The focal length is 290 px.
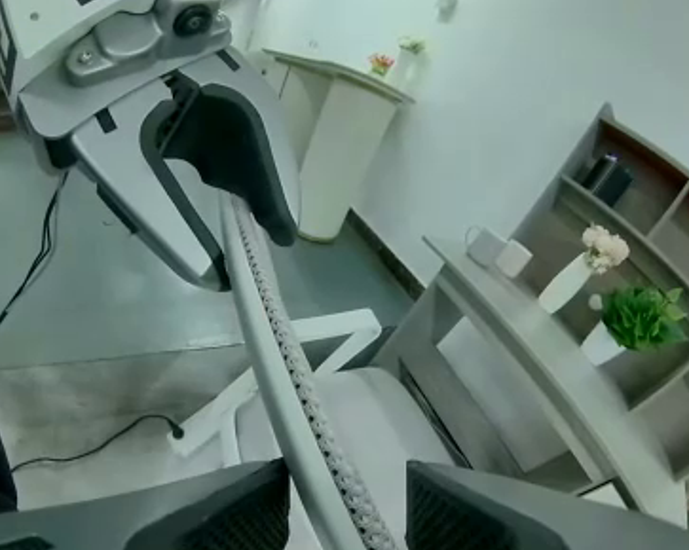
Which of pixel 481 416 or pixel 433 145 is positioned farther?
pixel 433 145

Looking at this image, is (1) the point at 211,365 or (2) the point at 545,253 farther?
(2) the point at 545,253

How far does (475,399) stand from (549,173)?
0.883 m

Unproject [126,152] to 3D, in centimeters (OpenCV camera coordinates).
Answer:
(-9.1, -5.5, 10.3)

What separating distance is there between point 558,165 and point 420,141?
66.3 centimetres

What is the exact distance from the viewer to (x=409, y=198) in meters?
1.394

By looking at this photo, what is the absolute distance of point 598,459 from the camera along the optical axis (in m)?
0.375

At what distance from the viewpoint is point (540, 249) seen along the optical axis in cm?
87.1

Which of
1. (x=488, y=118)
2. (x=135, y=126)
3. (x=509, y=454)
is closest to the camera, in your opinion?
(x=135, y=126)

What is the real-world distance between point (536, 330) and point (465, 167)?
31.39 inches

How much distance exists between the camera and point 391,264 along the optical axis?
146.6 centimetres

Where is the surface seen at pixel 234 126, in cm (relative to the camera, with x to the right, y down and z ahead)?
(-6.2, -8.6, 15.3)

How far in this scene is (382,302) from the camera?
4.046 ft

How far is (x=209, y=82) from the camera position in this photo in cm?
13.1

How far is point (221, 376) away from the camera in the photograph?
806 millimetres

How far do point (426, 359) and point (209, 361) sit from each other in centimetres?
74.1

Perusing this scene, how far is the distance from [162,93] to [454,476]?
0.630 ft

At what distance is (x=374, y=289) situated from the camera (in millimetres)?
1293

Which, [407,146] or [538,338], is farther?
[407,146]

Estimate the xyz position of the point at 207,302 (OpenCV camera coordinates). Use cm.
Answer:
(-43.5, 7.8, 86.0)

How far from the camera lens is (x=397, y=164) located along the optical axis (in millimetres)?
1452

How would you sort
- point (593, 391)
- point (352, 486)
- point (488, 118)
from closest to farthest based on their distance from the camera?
point (352, 486)
point (593, 391)
point (488, 118)

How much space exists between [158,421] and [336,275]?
0.883 meters
